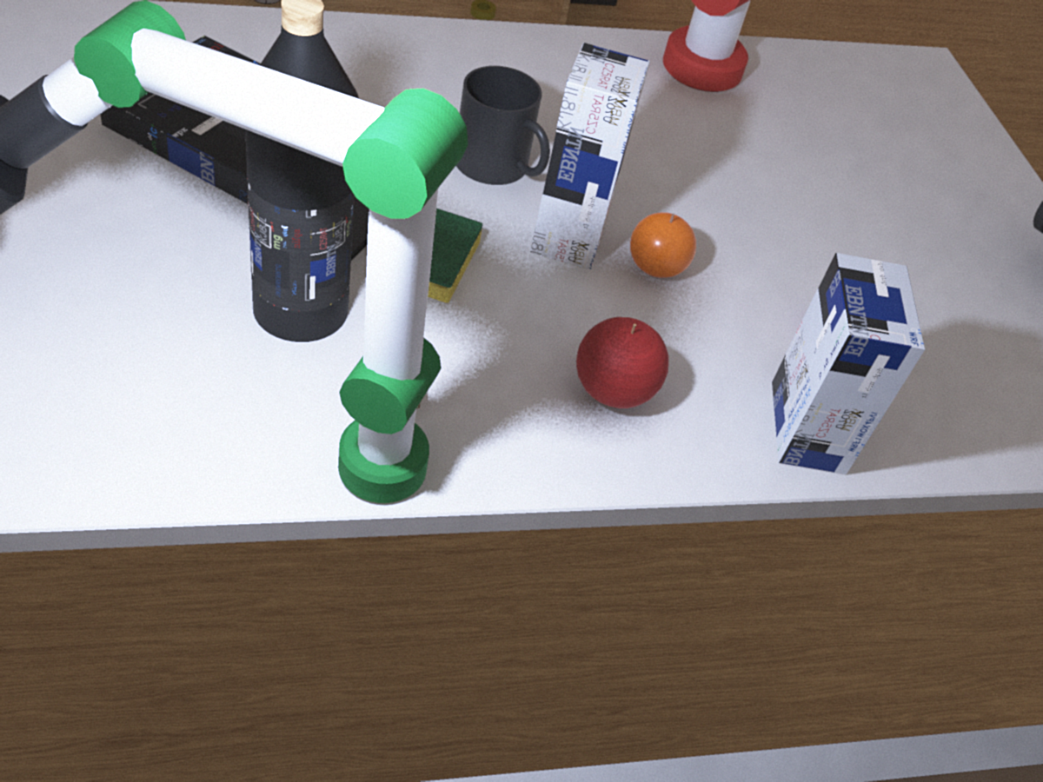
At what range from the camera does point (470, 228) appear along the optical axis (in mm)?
1094

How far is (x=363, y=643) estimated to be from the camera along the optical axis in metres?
1.738

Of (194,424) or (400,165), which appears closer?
(400,165)

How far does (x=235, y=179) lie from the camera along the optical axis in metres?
1.091

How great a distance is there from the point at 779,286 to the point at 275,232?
537 millimetres

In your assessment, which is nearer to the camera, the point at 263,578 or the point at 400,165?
the point at 400,165

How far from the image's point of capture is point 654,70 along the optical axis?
54.71 inches

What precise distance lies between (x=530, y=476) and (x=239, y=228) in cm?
39.8

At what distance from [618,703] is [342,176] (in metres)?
1.132

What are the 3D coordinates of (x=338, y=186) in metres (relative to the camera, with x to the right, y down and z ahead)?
(-0.147, -0.165, 0.879)

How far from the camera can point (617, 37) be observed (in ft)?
4.687

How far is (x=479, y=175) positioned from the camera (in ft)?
3.873

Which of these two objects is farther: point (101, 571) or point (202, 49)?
point (101, 571)

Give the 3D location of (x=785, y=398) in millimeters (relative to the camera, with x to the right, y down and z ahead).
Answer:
(242, 7, 1001)

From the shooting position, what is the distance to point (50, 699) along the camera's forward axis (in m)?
1.602

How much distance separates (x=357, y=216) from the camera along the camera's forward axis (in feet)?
3.632

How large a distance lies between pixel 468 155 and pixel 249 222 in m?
0.319

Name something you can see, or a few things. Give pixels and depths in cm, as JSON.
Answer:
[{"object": "box", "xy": [587, 153], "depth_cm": 102.0}, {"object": "bottle", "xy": [300, 201], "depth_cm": 87.2}]
